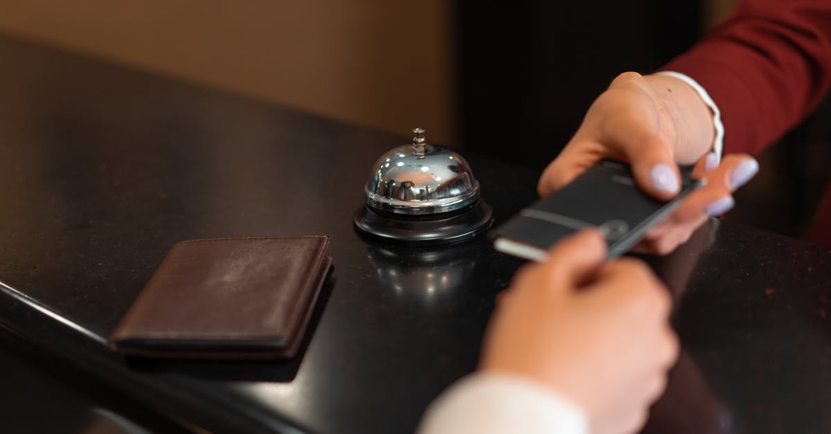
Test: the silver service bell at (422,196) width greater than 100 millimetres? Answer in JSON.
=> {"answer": false}
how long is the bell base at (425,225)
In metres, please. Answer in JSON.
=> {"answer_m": 0.084}
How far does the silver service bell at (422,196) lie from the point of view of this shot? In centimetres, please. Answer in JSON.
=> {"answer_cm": 73.1}
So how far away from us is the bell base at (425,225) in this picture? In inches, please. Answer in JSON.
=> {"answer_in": 28.9}
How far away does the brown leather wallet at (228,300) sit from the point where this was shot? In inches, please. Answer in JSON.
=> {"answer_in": 25.3}
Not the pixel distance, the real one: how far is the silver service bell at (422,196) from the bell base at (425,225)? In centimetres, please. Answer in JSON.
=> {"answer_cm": 1.8}
